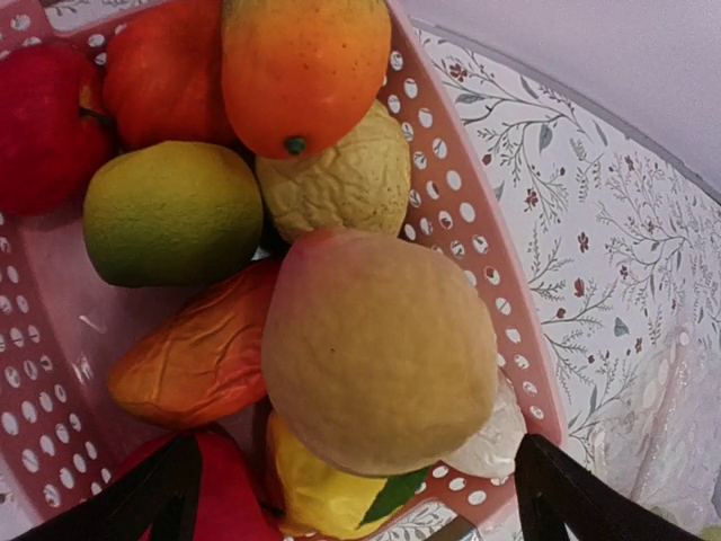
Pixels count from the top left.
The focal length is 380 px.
How much is the distance from the spot at (63,444) to the spot at (299,395)? Measure in cm.
11.5
Depth of the spot at (602,65) from the viewer? Measure in cm.
28.0
Say how far the spot at (473,200) is from the spot at (344,330). Measure in cm.
9.2
depth from camera for the spot at (473,200)
Measure in cm.
15.3
Distance from camera: which is greater, the spot at (344,330) or the spot at (469,476)?
spot at (469,476)
depth from camera for the spot at (59,283)
Measure in cm.
15.3
What's the depth to the spot at (299,395)? Measure in cm.
9.5
depth from camera for the spot at (63,444)
Measure in cm.
11.5
